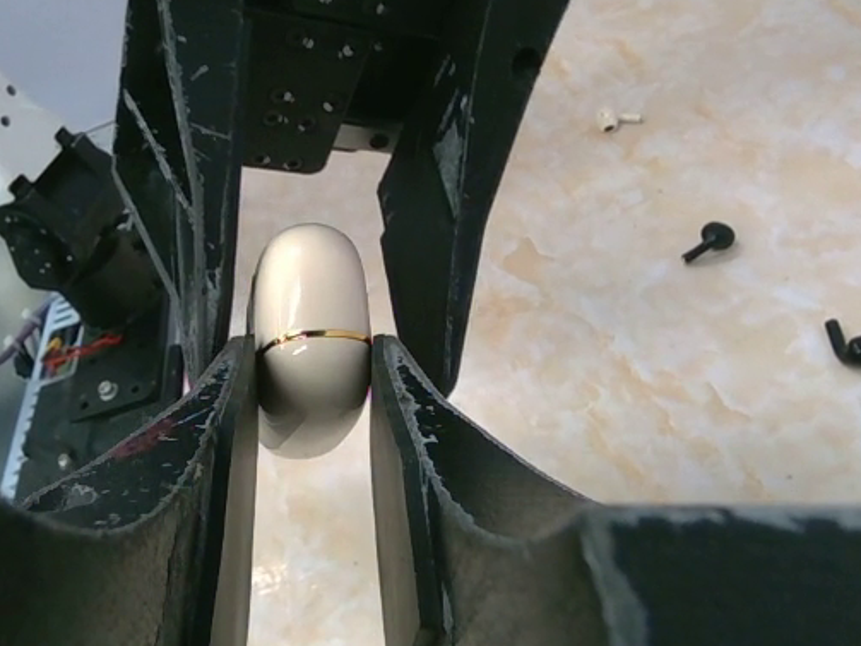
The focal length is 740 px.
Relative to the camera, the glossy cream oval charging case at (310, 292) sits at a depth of 14 centimetres.
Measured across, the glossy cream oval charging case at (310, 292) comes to 2 centimetres.
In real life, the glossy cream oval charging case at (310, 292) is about 5 centimetres long.
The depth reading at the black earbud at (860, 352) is 35 centimetres.
